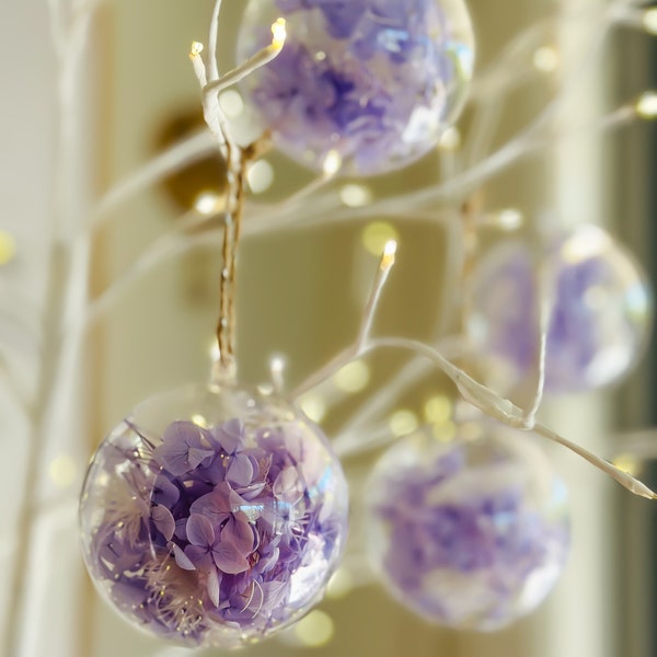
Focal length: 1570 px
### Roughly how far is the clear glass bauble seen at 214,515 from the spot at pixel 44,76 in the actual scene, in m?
0.371

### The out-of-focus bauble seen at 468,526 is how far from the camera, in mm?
585

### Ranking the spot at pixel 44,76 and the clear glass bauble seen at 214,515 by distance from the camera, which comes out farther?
spot at pixel 44,76

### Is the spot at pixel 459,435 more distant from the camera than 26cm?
yes

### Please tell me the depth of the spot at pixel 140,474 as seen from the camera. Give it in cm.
46.3

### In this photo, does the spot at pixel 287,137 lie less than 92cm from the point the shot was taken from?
yes

